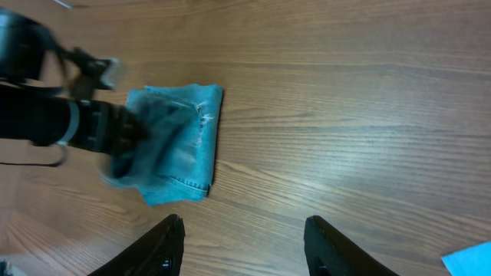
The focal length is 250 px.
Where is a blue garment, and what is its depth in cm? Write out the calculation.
Location: (169, 172)
Opposite edges: (154, 204), (168, 87)
Apparent size = √((168 − 154)² + (204 − 87)²) = 118 px
Real size ≈ 26.1 cm
Depth = focal length × real size / apparent size = 250 × 26.1 / 118 = 55.3 cm
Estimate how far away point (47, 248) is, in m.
0.681
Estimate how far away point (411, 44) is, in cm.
41.0
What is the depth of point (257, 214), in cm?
46.9
